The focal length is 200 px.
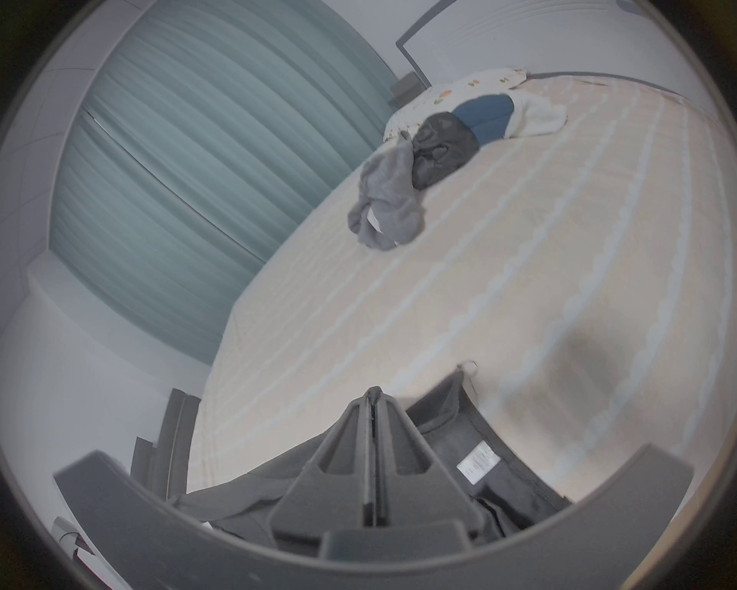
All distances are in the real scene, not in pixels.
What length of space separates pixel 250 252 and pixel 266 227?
0.243 meters

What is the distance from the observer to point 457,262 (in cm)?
23.8

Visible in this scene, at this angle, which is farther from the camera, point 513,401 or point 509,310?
point 509,310

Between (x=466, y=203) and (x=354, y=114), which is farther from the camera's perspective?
(x=354, y=114)

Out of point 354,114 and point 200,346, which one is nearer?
point 354,114

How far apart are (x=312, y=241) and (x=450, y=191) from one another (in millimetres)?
546

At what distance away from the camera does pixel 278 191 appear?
1.209 m

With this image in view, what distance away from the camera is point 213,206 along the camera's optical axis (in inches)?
43.97

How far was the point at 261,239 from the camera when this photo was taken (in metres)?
1.358

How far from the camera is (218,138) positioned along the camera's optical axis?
0.885 meters

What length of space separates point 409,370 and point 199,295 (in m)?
1.979

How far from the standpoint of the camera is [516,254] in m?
0.187

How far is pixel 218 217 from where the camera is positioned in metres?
1.168

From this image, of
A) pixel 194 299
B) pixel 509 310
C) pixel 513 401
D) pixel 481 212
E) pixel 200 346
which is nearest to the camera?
pixel 513 401

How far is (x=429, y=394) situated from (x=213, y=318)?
6.972 feet

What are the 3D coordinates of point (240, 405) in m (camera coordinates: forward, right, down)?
(0.435, -0.343, 0.297)

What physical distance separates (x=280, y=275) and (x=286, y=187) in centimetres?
80.8

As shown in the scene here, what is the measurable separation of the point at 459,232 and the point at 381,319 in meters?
0.167

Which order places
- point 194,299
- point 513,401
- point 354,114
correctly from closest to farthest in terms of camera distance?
point 513,401, point 354,114, point 194,299

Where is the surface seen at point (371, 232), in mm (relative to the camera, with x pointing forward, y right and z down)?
(374, 6, -121)

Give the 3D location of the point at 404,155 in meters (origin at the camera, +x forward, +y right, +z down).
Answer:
(0.336, 0.071, -0.271)

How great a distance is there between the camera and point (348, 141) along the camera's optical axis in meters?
1.170

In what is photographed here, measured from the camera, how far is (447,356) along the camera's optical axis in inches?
7.35
